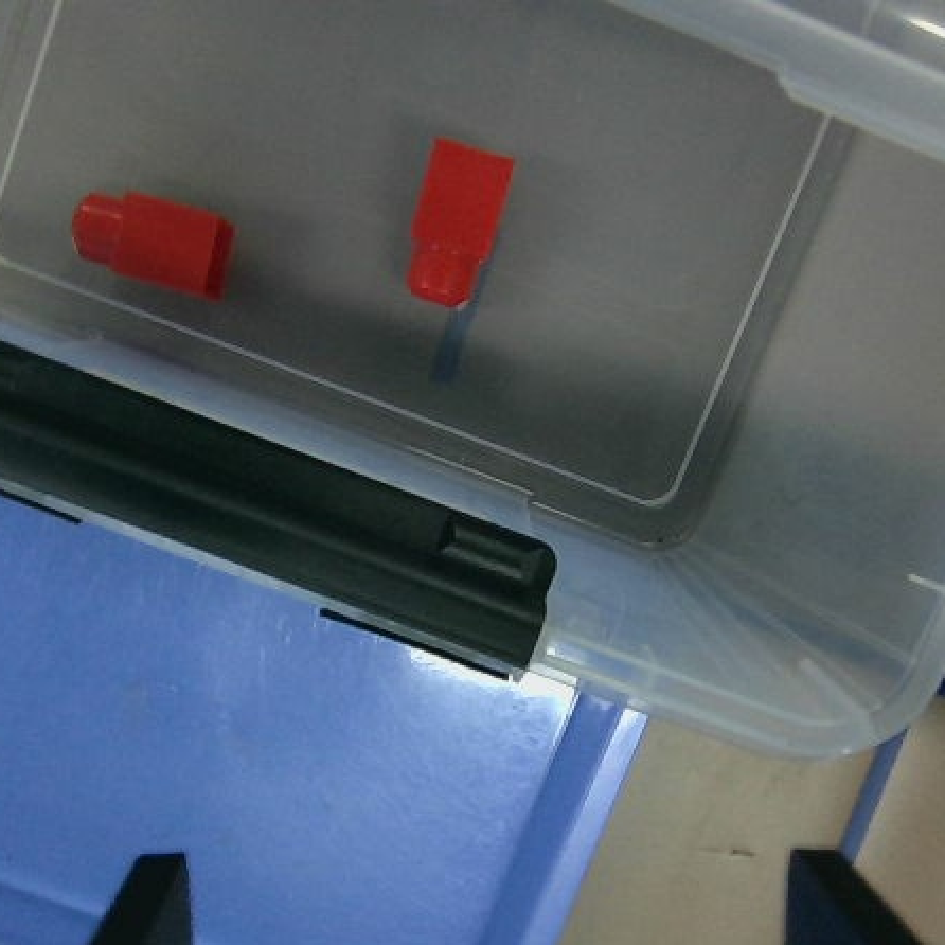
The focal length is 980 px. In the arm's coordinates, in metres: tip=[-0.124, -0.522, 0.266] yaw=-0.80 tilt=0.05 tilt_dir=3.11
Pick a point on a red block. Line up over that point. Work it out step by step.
Red block: at (172, 244)
Going straight down, the gripper lands at: (476, 683)
Gap right in the picture ~ -0.111 m
Gap up in the picture ~ 0.130 m
Picture right, in the arm's axes = (cos(yaw), sin(yaw)) = (cos(-0.80), sin(-0.80)) = (0.697, -0.717)
Picture up, in the arm's axes = (-sin(yaw), cos(yaw)) = (0.717, 0.697)
Move = gap right * picture right + gap up * picture up = -0.111 * (0.697, -0.717) + 0.130 * (0.717, 0.697) = (0.016, 0.170) m
New position = tip + move = (-0.124, -0.522) + (0.016, 0.170) = (-0.108, -0.352) m
Length of the move = sqrt(0.016**2 + 0.170**2) = 0.171 m
Lined up already (within 0.02 m)? 0.171 >= 0.02, so no
